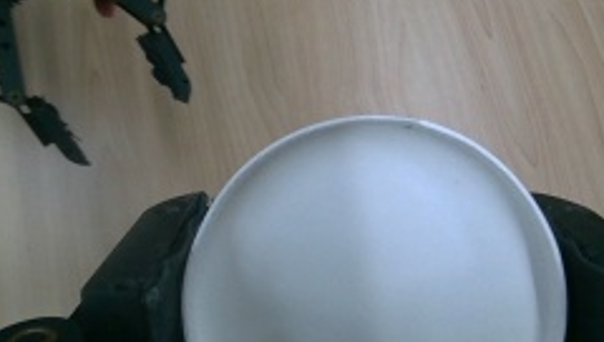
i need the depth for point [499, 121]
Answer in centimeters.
37.2 centimeters, roughly.
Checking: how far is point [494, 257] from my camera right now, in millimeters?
About 77 millimeters from the camera.
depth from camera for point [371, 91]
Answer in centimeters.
About 38.4 centimeters from the camera.
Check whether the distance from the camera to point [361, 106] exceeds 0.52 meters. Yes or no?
No.
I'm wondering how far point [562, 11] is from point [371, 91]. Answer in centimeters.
Best guess: 14.9 centimeters.
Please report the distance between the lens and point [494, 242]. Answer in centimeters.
Roughly 7.7 centimeters.
